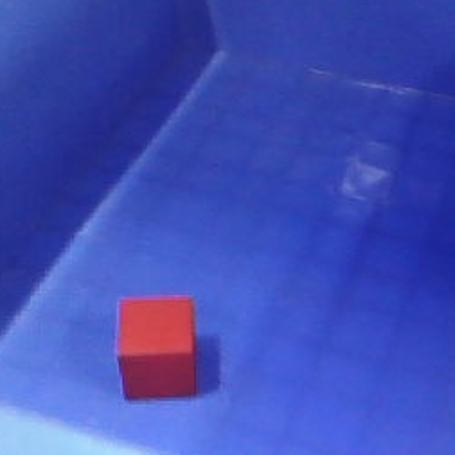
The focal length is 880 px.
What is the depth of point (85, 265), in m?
0.489
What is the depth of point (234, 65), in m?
0.635
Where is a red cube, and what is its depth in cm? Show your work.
Location: (157, 326)
Edges: (156, 297), (156, 396)
Size in the image = 396 - 297 = 99 px
Real size: about 4.8 cm
Distance from the camera = focal length * real size / size in the image = 880 * 4.8 / 99 = 42.7 cm
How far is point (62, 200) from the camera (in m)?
0.518
